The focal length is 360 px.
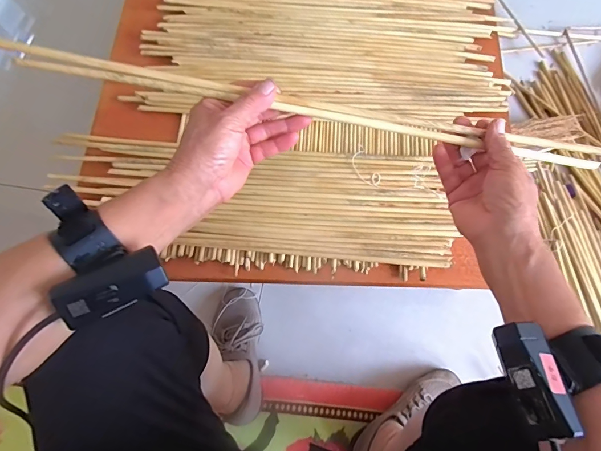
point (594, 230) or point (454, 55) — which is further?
point (594, 230)

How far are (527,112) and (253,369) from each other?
78.6 cm

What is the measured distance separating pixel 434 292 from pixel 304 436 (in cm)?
35.4

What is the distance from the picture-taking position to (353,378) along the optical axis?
0.693 m

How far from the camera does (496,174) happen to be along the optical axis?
0.313 metres

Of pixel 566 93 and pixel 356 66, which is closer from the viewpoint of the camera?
pixel 356 66

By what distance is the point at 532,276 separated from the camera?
0.892 feet

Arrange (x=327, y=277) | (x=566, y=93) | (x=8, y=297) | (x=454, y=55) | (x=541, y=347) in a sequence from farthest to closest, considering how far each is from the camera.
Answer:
(x=566, y=93), (x=454, y=55), (x=327, y=277), (x=8, y=297), (x=541, y=347)

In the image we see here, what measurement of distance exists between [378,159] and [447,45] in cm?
23.5

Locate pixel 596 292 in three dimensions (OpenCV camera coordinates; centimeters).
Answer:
(56.6, 12.8, 64.6)

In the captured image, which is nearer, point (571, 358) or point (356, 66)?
point (571, 358)

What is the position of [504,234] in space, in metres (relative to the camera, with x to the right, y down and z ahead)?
(0.175, 0.007, 0.293)

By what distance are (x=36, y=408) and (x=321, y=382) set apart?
0.460 meters

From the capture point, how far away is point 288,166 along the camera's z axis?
54.3 centimetres

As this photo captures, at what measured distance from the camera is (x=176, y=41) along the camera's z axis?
621 millimetres

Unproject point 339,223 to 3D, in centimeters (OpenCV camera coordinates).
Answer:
(5.8, -0.4, 51.1)

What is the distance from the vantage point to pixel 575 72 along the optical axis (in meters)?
0.770

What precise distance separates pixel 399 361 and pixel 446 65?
53.8 cm

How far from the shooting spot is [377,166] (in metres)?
0.529

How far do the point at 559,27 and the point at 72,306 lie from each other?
111.2cm

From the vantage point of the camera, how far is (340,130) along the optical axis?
0.562 meters

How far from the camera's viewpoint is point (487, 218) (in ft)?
1.004

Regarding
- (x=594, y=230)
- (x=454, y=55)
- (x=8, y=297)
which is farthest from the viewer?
(x=594, y=230)
